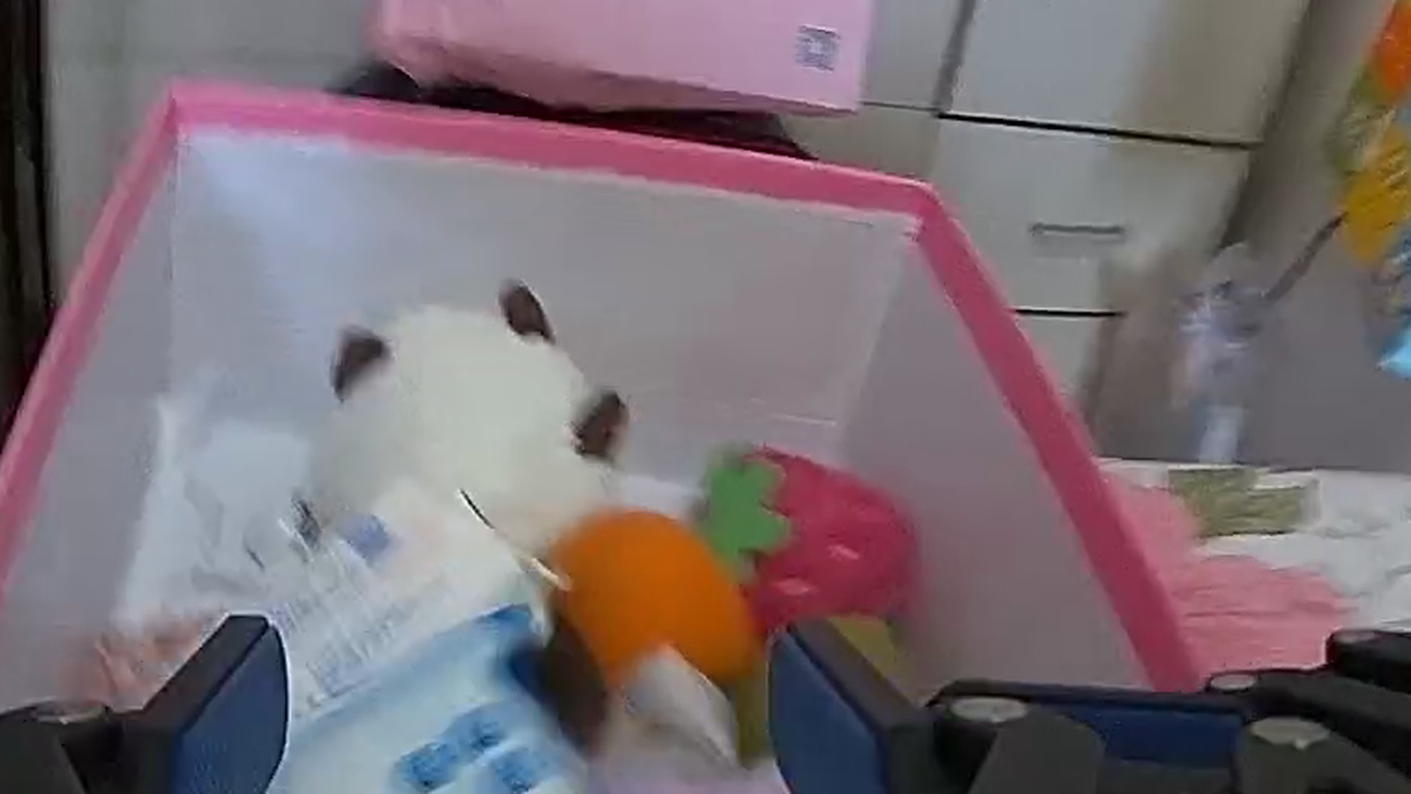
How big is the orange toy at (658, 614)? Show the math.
True span ≈ 4.3 cm
Opposite edges: (590, 518), (704, 678)
Span in the image = √((704 - 590)² + (678 - 518)²) = 196 px
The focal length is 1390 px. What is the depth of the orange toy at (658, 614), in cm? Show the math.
Distance = focal length · true span / span in the image = 1390 · 4.3 / 196 = 30.5 cm
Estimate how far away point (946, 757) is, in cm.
10.7
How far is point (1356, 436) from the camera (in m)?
0.981
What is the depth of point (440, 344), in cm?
32.8
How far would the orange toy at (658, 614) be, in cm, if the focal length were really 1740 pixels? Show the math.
Distance = focal length · true span / span in the image = 1740 · 4.3 / 196 = 38.2 cm
